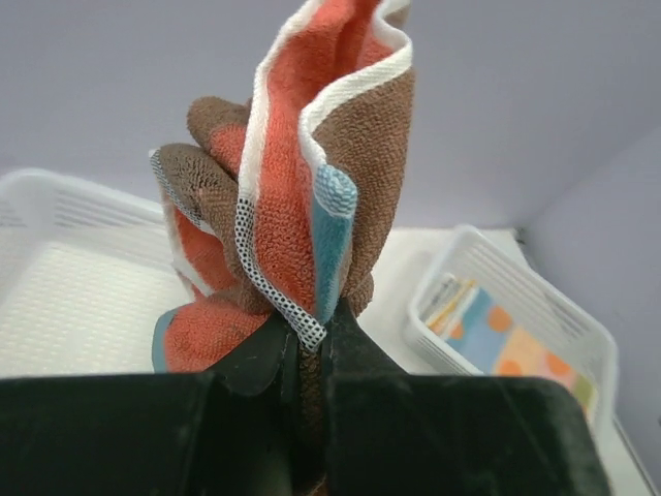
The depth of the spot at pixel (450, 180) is 71.8 centimetres.
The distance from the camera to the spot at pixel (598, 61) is 54.6 centimetres.
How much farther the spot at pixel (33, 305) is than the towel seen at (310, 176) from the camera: 38.9 centimetres.
